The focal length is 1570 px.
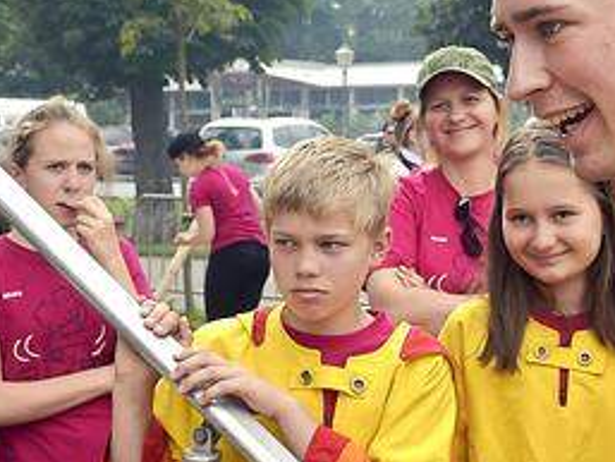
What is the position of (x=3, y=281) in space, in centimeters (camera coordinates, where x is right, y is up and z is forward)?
(-76, -13, 392)

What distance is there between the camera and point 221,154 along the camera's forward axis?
11.4m

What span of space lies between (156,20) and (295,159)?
85.4ft

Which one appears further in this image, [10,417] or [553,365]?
[10,417]

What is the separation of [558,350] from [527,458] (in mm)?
236

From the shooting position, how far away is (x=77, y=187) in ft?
13.7

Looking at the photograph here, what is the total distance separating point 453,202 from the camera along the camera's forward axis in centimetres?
452

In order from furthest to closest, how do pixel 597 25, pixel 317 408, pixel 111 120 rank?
pixel 111 120
pixel 317 408
pixel 597 25

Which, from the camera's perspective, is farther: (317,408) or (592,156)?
(317,408)

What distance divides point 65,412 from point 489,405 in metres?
1.17

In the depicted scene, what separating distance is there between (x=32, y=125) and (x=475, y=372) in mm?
1604

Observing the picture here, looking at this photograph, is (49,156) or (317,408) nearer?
(317,408)

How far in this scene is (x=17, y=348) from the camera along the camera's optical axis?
3.90m

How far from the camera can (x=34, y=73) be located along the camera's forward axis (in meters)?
47.1

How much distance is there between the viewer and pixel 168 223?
1821 centimetres

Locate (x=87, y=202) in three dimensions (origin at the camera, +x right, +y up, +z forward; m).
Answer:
(-0.57, 0.07, 4.07)

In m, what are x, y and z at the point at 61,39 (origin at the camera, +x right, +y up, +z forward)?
(-5.42, 4.20, 34.72)

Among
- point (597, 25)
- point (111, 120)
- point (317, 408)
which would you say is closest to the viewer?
point (597, 25)

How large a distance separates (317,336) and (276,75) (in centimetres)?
7174

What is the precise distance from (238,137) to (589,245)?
105 feet

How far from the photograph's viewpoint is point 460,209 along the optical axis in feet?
14.7

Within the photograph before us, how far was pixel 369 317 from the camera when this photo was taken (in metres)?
3.33

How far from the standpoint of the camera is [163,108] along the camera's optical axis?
35.8m
